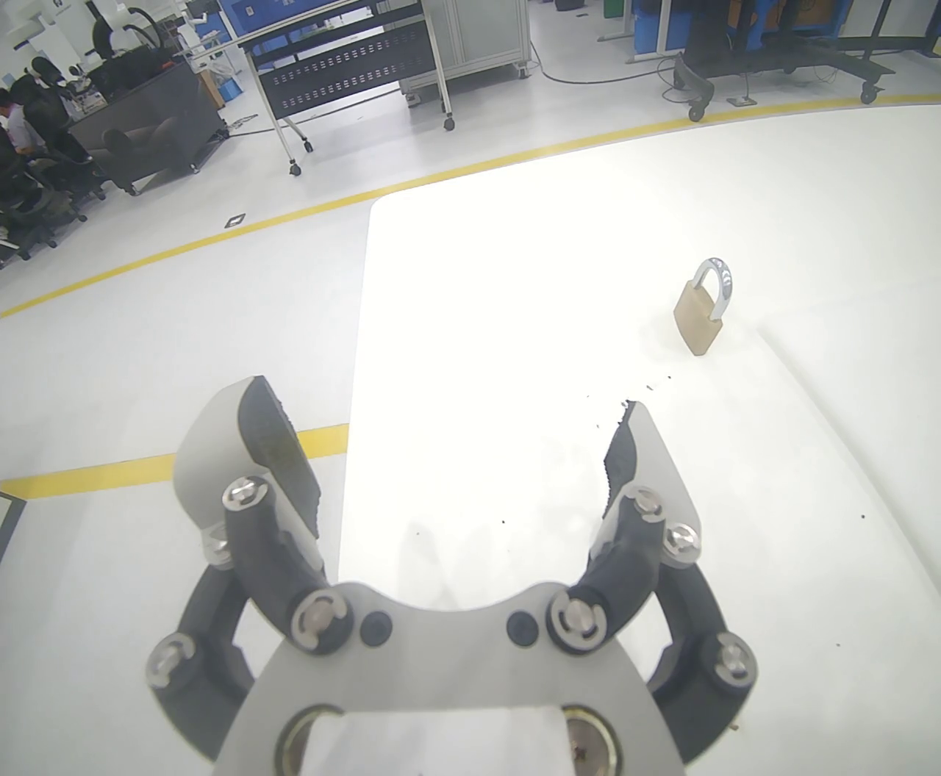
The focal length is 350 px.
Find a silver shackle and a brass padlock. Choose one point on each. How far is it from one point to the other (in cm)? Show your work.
Silver shackle: pixel (707, 265), depth ≈ 22.3 cm
Brass padlock: pixel (697, 316), depth ≈ 23.9 cm
Offset across the image ≈ 3.0 cm
Depth offset = 23.9 − 22.3 = 1.6 cm
Straight-line distance = √(offset across the image² + depth offset²) = √(3.0² + 1.6²) = 3.4 cm
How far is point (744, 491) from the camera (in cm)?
19.6
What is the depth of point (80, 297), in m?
2.007
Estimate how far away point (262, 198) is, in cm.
223.3
